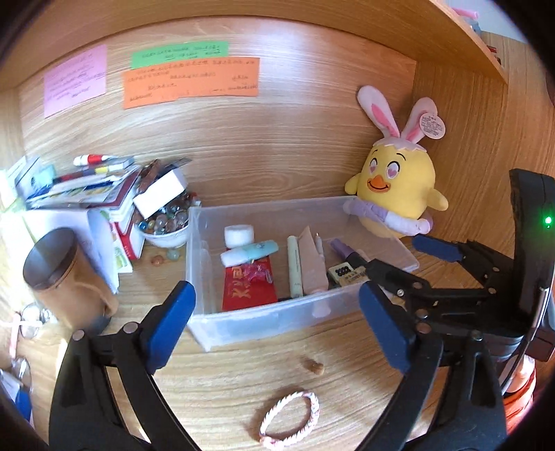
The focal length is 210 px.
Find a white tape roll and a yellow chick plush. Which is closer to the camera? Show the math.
White tape roll: at (238, 235), depth: about 26.4 cm
Yellow chick plush: at (394, 188), depth: about 29.5 cm
Depths: 26.4 < 29.5
Closer to the camera: white tape roll
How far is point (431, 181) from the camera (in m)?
0.28
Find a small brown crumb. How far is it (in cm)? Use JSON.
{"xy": [316, 368], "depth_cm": 18.5}
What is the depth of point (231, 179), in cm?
35.4
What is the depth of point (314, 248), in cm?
29.6
